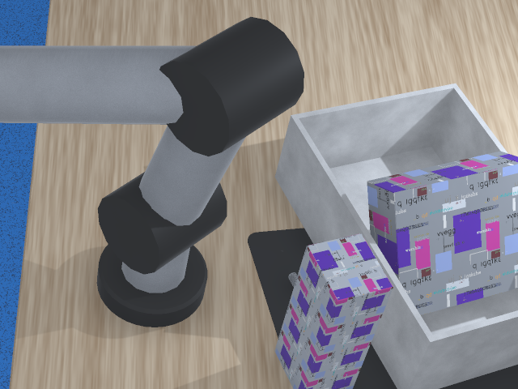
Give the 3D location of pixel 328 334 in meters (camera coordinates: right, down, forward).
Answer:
(0.076, 0.154, 1.338)

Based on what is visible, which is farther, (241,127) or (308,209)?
(308,209)

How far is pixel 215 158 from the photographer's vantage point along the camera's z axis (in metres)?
1.262

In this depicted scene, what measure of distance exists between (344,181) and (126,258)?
40.3 cm

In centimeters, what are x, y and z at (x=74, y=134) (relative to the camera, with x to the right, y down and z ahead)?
(-25.5, -8.3, 167.7)

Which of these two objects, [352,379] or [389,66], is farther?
[389,66]

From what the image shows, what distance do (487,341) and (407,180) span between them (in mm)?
219

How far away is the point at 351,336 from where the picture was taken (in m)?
1.364

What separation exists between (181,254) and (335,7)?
0.685m

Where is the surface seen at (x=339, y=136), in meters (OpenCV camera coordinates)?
(0.111, -0.079, 1.664)

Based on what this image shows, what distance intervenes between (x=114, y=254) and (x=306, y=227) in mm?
273

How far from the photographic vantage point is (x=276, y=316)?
1521 mm

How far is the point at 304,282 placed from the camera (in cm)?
136.2

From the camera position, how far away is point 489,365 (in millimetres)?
1501

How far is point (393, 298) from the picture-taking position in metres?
1.440

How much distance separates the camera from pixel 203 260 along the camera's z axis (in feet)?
4.989

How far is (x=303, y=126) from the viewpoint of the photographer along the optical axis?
1587 mm

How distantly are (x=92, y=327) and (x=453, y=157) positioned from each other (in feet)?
1.921

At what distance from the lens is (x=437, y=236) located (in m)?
1.495

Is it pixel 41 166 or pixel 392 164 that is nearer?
pixel 41 166

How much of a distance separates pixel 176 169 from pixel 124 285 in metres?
0.239

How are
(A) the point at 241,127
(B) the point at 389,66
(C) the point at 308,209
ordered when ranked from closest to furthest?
(A) the point at 241,127 < (C) the point at 308,209 < (B) the point at 389,66

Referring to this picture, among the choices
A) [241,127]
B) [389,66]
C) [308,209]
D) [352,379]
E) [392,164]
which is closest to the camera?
[241,127]
